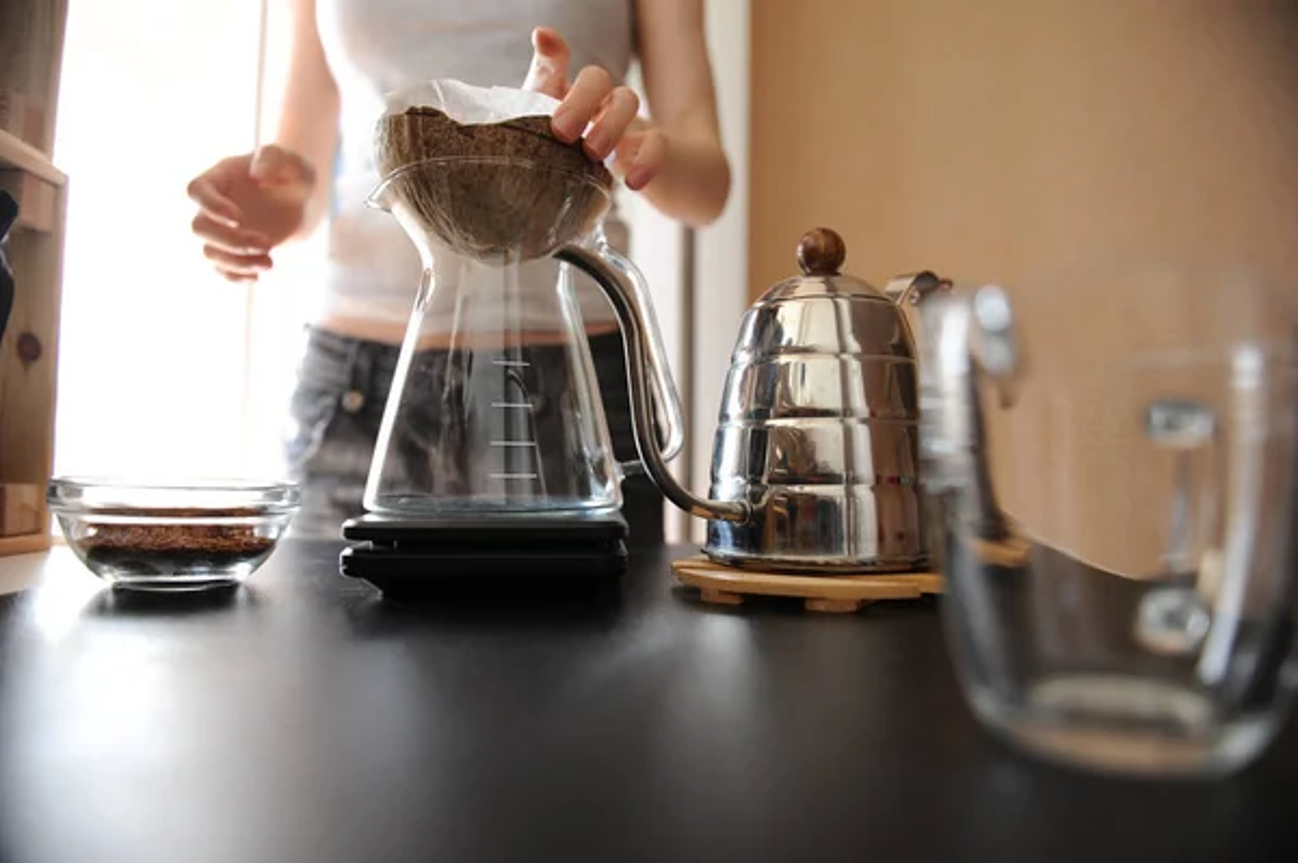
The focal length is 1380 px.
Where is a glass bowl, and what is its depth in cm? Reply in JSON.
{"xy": [171, 530], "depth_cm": 68.5}
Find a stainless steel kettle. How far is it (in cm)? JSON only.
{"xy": [803, 422], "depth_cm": 71.8}
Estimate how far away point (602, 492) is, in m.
0.72
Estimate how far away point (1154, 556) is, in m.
0.45
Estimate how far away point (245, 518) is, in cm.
70.1
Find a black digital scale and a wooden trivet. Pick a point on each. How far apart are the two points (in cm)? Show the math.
Black digital scale: at (483, 550), depth ≈ 66.3 cm
Wooden trivet: at (801, 587), depth ≈ 66.1 cm
Gap in the image plane ≈ 15.4 cm
Depth gap = 66.3 − 66.1 = 0.2 cm
Straight-line distance = √(gap in the image plane² + depth gap²) = √(15.4² + 0.2²) = 15.4 cm
